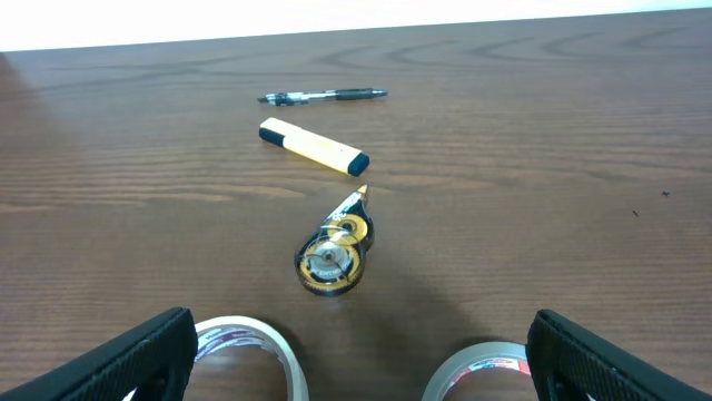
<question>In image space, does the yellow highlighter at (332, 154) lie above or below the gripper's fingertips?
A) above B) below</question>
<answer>A)</answer>
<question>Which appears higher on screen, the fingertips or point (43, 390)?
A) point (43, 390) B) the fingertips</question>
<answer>B)</answer>
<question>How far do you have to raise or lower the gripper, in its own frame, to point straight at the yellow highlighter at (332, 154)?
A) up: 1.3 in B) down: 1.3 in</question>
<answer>B)</answer>
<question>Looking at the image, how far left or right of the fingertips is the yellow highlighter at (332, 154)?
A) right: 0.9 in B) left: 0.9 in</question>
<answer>B)</answer>
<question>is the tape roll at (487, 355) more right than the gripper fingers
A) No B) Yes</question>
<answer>B)</answer>
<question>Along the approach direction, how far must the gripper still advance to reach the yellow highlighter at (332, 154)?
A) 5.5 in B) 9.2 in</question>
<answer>B)</answer>
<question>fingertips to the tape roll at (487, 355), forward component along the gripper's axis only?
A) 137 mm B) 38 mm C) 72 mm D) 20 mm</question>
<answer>C)</answer>
